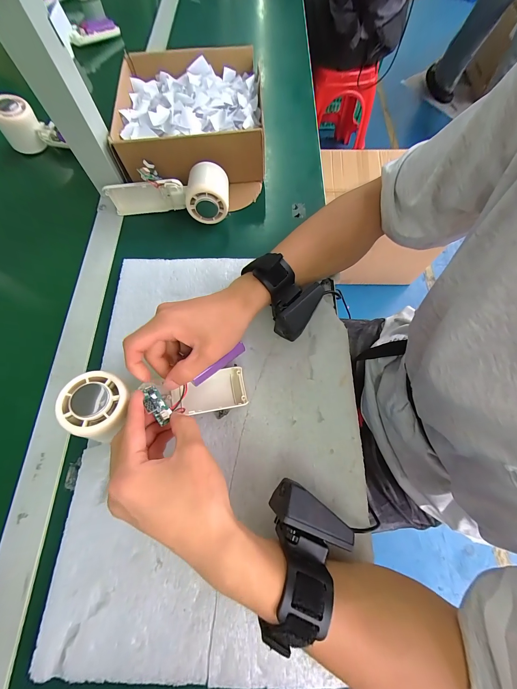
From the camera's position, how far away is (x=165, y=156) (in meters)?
0.35

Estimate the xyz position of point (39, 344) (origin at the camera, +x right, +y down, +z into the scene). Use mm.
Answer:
(-531, 0, 636)

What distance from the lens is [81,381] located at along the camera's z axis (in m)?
0.23

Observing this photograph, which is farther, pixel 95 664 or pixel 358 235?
pixel 358 235

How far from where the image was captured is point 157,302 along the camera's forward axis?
327 millimetres

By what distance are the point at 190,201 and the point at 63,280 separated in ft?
1.88

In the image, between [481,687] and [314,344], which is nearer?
[481,687]

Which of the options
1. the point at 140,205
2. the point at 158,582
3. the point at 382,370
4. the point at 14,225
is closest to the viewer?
the point at 158,582

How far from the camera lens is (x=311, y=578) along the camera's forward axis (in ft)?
0.58

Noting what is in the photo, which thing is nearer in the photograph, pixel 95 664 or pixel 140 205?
pixel 95 664

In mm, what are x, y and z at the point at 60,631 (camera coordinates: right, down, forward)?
(-163, 236, 216)

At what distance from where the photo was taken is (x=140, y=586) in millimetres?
227

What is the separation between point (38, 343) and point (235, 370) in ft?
2.02

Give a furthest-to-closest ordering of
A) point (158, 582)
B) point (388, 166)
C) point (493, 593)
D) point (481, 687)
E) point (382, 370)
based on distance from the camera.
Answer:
point (382, 370), point (388, 166), point (158, 582), point (493, 593), point (481, 687)

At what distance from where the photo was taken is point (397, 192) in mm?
284

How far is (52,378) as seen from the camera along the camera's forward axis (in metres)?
0.30

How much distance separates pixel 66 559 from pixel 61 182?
617 mm

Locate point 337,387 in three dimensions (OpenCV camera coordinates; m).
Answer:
(0.086, 0.047, 0.286)

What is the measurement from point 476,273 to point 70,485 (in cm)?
43.7

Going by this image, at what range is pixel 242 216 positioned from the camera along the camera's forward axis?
0.39 meters

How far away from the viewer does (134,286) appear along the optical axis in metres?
0.33

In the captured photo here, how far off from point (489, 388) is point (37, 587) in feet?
1.40

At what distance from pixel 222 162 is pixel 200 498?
403 mm
